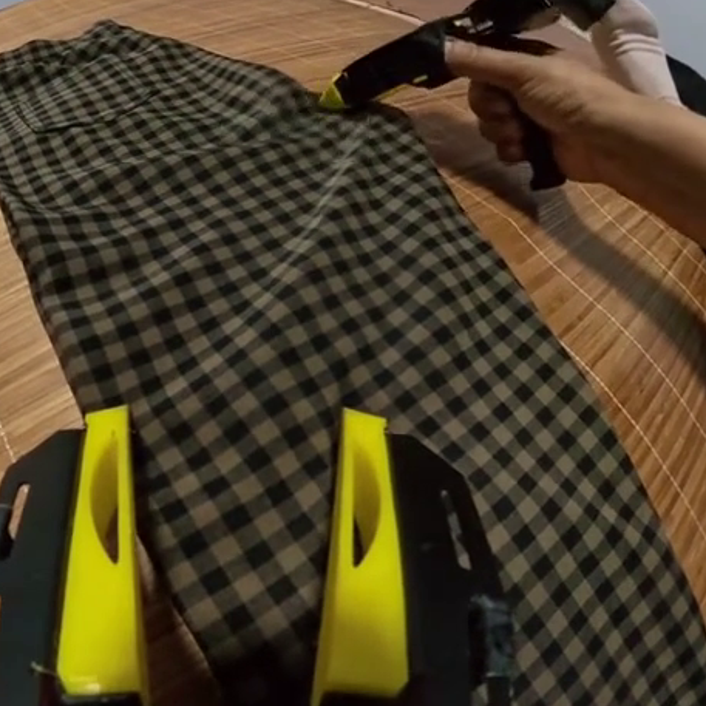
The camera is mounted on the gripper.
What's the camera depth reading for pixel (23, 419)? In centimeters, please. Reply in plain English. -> Pixel (23, 419) sits about 16.4 centimeters away.
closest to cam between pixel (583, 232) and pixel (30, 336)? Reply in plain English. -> Pixel (30, 336) is closer to the camera.
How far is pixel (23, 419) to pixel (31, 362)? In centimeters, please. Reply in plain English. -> That's roughly 3.4 centimeters.
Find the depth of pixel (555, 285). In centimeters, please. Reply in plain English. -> Roughly 29.8 centimeters.
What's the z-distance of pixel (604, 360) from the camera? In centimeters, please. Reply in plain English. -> 26.9 centimeters.
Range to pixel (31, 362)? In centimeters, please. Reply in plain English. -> It's about 18.2 centimeters away.
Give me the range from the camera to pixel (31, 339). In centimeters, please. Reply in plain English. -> Its depth is about 19.0 centimeters.
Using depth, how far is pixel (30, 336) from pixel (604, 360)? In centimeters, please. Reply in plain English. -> roughly 34.5 centimeters
